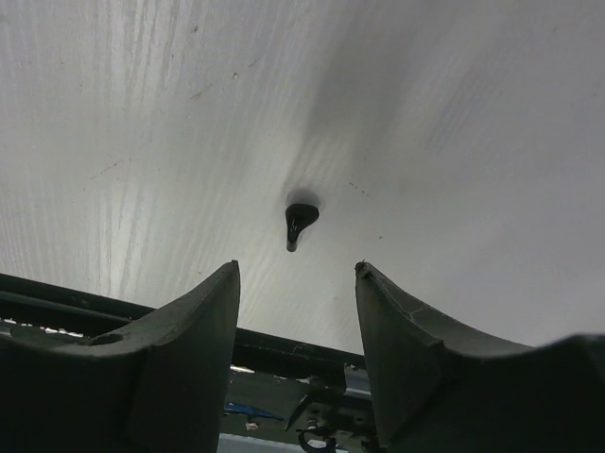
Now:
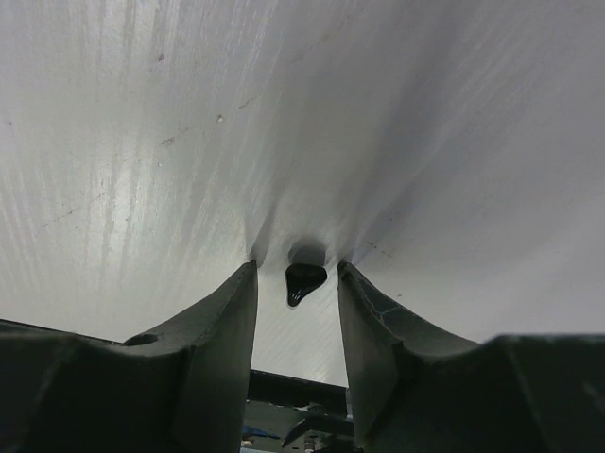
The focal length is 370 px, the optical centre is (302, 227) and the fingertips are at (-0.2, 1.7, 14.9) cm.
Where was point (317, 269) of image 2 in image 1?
[311, 208]
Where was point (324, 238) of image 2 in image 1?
[315, 180]
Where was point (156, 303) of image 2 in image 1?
[176, 256]
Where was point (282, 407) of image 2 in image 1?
[285, 379]
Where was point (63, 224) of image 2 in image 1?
[109, 175]
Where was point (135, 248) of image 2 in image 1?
[163, 197]
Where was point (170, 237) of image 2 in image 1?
[192, 185]
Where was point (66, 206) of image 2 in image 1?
[112, 158]
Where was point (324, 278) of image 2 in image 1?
[317, 216]
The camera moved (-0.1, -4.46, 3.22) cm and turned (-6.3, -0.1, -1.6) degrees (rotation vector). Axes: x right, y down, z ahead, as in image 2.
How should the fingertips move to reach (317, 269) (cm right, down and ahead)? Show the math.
Same point in image 1: (311, 208)
Lens distortion: small
With the camera's turn undone = (311, 208) rotated by (6.3, 0.1, 1.6) degrees = (313, 167)
Disparity in y = 167 − 269 = -102 px
Pixels from centre = 167 − 227 = -60 px
Depth = (focal length × move down − pixels from centre × move ahead) ÷ disparity = (370 × (-4.46) − (-60) × 3.22) ÷ (-102) = (-1650.2 − (-193.2)) ÷ (-102) = -1457 ÷ (-102) = 14.3 cm
Right of the camera = (x − centre x) × depth ÷ focal length = (317 − 302) × 14.3 ÷ 370 = 0.6 cm
Down from the camera = (y − centre y) × depth ÷ focal length = (269 − 227) × 14.3 ÷ 370 = 1.6 cm
Offset = (right, down, depth) − fingertips = (0.6, 1.6, 14.3) − (-0.2, 1.7, 14.9) = (0.8, -0.1, -0.6) cm
Would closing now pinch that exact spot? yes
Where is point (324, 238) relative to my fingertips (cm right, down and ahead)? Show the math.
Same point in image 1: (315, 180)
Lens distortion: small
With the camera's turn undone = (315, 180) rotated by (6.3, 0.1, 1.6) degrees = (318, 138)
Disparity in y = 138 − 238 = -100 px
Pixels from centre = 138 − 227 = -89 px
Depth = (focal length × move down − pixels from centre × move ahead) ÷ disparity = (370 × (-4.46) − (-89) × 3.22) ÷ (-100) = (-1650.2 − (-286.58)) ÷ (-100) = -1363.62 ÷ (-100) = 13.6 cm
Right of the camera = (x − centre x) × depth ÷ focal length = (324 − 302) × 13.6 ÷ 370 = 0.8 cm
Down from the camera = (y − centre y) × depth ÷ focal length = (238 − 227) × 13.6 ÷ 370 = 0.4 cm
Offset = (right, down, depth) − fingertips = (0.8, 0.4, 13.6) − (-0.2, 1.7, 14.9) = (1.0, -1.3, -1.3) cm
Would closing now pinch that exact spot? no
